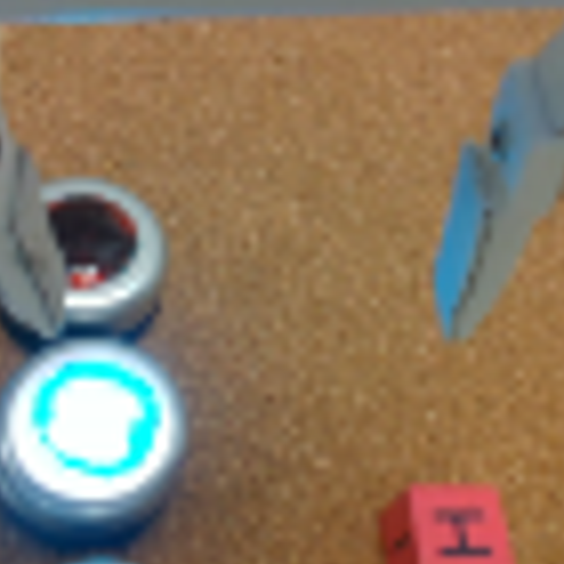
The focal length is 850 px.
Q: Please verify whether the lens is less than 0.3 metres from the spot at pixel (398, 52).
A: No
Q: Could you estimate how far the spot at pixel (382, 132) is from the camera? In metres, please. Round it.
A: About 0.45 metres
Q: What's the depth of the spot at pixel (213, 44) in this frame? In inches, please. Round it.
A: About 18 inches
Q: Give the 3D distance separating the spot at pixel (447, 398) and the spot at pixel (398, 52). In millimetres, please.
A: About 213 millimetres
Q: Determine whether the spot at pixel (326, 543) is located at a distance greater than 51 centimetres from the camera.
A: No
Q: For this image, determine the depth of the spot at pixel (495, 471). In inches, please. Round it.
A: About 14 inches
